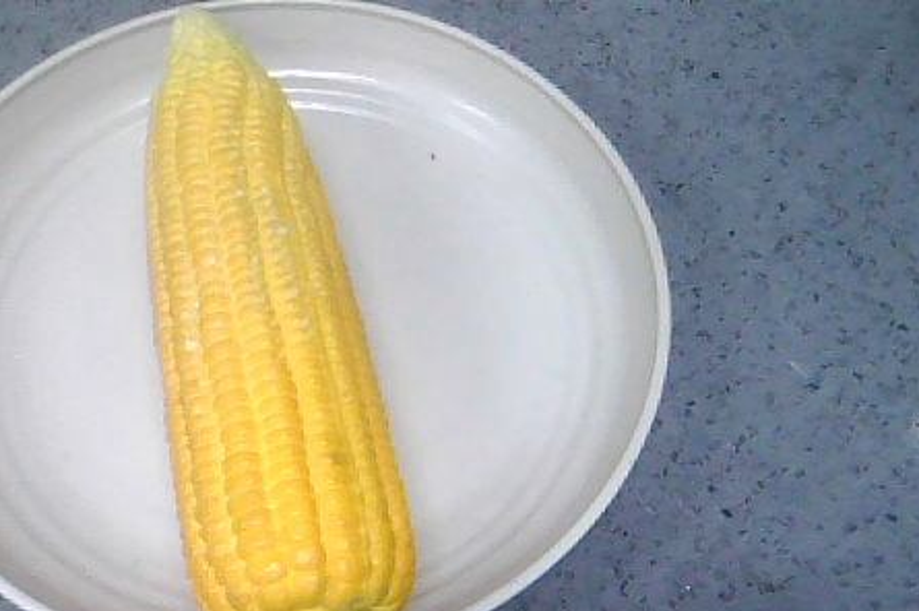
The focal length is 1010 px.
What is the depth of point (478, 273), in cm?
28.1
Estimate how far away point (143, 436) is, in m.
0.26
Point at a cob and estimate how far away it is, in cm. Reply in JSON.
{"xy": [292, 504], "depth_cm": 20.2}
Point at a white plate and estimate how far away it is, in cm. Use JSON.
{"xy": [494, 221], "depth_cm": 28.7}
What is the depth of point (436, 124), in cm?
29.9
